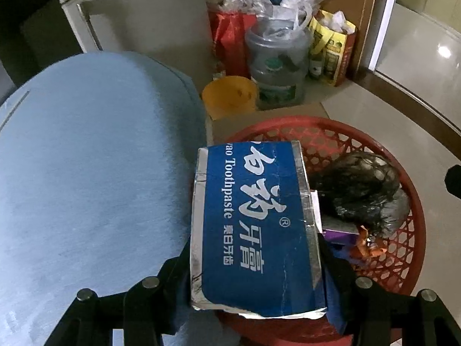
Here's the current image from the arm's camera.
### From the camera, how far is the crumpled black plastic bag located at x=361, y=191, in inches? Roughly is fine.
The depth of the crumpled black plastic bag located at x=361, y=191 is 8 in.

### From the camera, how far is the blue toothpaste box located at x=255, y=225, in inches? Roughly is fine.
The depth of the blue toothpaste box located at x=255, y=225 is 4 in.

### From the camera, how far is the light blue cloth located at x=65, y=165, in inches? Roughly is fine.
The depth of the light blue cloth located at x=65, y=165 is 7 in.

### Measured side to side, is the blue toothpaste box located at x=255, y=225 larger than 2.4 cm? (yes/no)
Yes.

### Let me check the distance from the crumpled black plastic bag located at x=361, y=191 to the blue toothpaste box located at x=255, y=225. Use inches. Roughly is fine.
The real-world distance between the crumpled black plastic bag located at x=361, y=191 and the blue toothpaste box located at x=255, y=225 is approximately 6 in.

